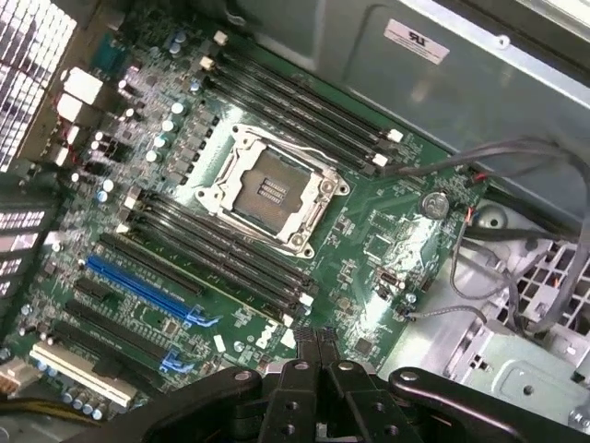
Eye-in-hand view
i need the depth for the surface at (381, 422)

approx. 0.076 metres

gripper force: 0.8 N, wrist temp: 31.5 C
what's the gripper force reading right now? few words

0.8 N

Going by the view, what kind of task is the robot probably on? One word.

Disassembly

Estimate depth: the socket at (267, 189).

approx. 0.281 metres

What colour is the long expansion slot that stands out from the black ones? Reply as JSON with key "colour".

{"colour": "blue"}

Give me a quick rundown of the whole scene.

An open computer case with a green motherboard inside, seen from above. The CPU socket has no cooler on it, with banks of long black memory slots on either side and expansion slots lower left. Cables run along the right side, and a dark gripper reaches in from the bottom edge.

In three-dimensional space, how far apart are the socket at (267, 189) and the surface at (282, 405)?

approx. 0.211 metres

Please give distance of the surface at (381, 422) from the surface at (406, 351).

approx. 0.241 metres

